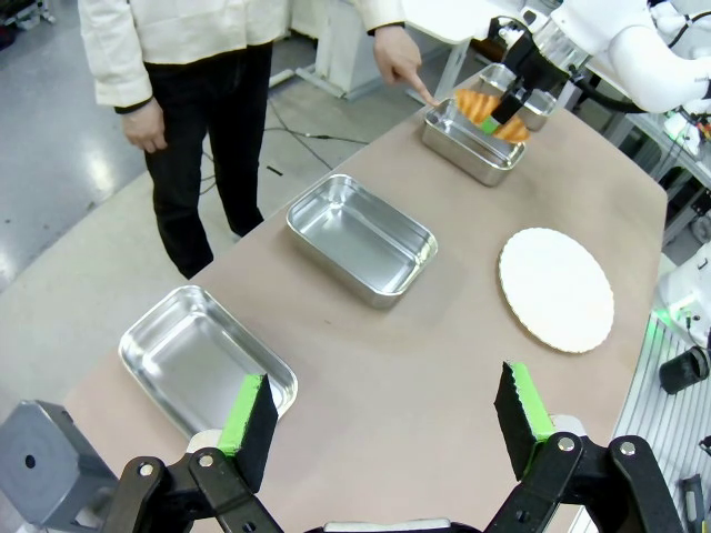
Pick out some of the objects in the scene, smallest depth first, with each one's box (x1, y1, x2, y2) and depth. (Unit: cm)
- rectangular metal tray: [119, 285, 298, 436], 44.5 cm
- rectangular metal tray: [287, 174, 438, 308], 56.7 cm
- white round plate: [499, 228, 614, 353], 58.8 cm
- black cup: [660, 346, 710, 394], 61.9 cm
- rectangular metal tray: [422, 99, 525, 187], 74.0 cm
- rectangular metal tray: [470, 63, 557, 131], 85.0 cm

